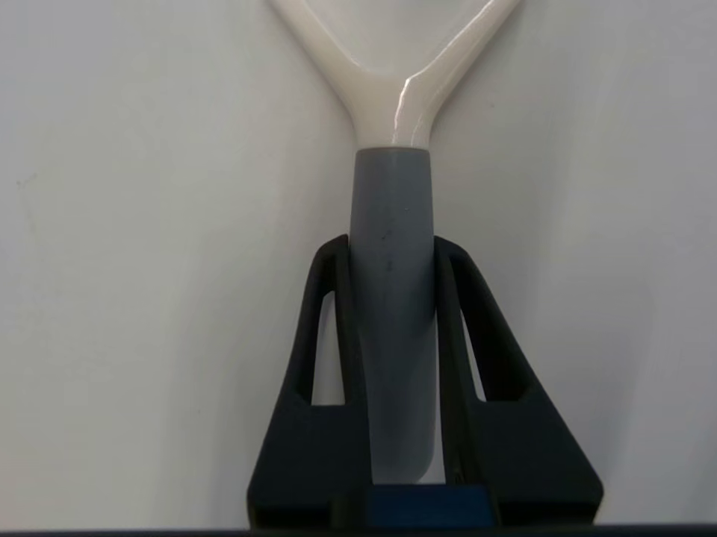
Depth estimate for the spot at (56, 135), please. 4.9 inches
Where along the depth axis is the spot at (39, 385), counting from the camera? 5.2 inches
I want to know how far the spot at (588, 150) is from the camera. 5.0 inches
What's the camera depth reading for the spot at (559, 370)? 5.3 inches
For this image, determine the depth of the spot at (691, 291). 5.2 inches
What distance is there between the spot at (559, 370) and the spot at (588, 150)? 2.4 inches
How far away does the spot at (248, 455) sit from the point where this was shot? 5.4 inches
